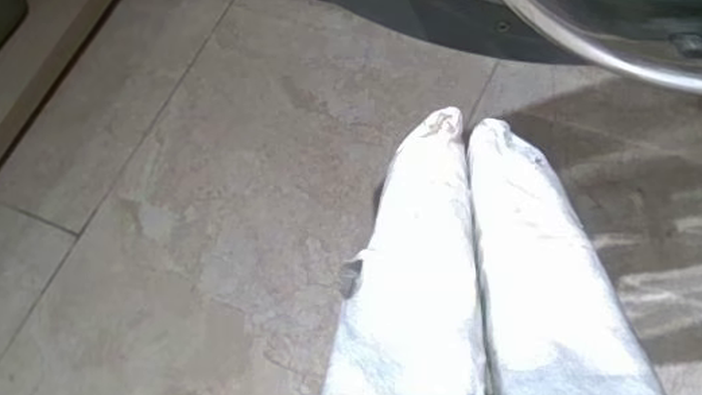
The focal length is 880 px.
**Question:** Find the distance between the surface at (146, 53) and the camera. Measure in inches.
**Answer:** 42.2

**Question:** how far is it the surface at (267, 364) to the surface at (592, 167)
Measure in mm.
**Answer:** 366

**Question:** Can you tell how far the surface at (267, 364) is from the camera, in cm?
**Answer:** 83.3

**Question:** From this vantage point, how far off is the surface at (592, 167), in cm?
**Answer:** 84.7

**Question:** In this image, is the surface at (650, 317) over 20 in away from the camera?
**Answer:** Yes.

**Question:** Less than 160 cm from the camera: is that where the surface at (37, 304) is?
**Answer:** Yes.

